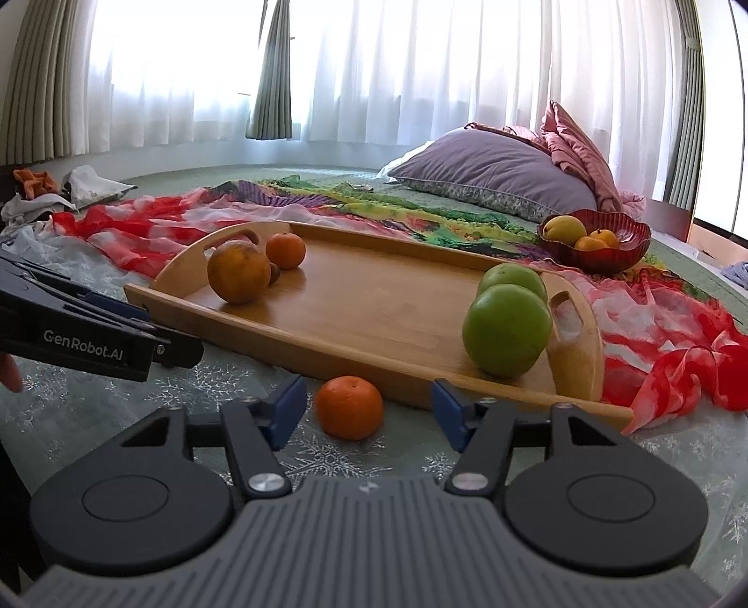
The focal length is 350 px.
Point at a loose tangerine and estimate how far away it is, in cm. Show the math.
Pixel: (349, 407)
Edge pixels: (317, 419), (381, 397)
Apparent span = √((381 - 317)² + (419 - 397)²) = 68 px
Actual span ≈ 3.4 cm
Distance = focal length × actual span / apparent span = 350 × 3.4 / 68 = 17.5 cm
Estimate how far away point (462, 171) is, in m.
0.97
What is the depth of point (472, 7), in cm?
122.2
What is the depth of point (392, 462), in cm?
15.4
